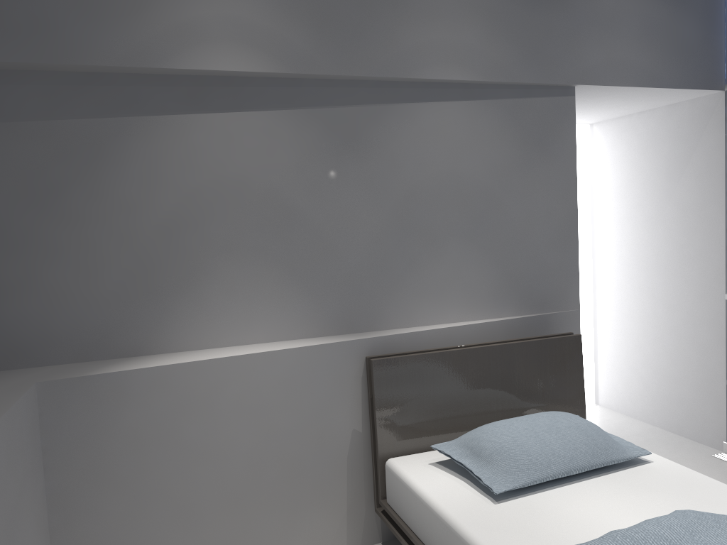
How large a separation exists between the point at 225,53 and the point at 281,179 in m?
0.53

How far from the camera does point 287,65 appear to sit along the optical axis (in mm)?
2537

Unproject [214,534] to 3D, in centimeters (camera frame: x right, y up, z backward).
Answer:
(-57, -100, -241)

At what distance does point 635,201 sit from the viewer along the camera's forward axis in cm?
405

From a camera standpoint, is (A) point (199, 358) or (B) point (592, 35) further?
(B) point (592, 35)

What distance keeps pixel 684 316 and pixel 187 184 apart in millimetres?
2954

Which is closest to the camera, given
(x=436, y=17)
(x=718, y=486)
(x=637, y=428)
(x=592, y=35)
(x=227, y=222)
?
(x=718, y=486)

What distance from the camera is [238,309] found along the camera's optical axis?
260 centimetres

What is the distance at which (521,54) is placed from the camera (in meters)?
2.92

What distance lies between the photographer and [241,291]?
2.60 m

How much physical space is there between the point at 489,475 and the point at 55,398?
1.52 metres

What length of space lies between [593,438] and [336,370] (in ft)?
3.37

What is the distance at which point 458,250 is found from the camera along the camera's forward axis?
2.92 metres

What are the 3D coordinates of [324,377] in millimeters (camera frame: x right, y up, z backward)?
(-158, -431, -2576)

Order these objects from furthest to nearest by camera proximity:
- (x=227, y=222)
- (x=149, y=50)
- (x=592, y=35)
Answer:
(x=592, y=35), (x=227, y=222), (x=149, y=50)

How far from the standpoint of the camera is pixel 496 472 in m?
2.20

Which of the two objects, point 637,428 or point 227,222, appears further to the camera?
point 637,428

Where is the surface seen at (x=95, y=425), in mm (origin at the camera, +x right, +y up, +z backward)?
(-940, -537, -2208)

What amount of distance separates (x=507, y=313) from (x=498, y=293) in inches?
4.3

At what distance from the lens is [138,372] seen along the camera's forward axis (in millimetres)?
2262

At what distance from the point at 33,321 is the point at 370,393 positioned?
1.33 metres

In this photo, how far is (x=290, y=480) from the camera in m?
2.53

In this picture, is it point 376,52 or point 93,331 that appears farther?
point 376,52
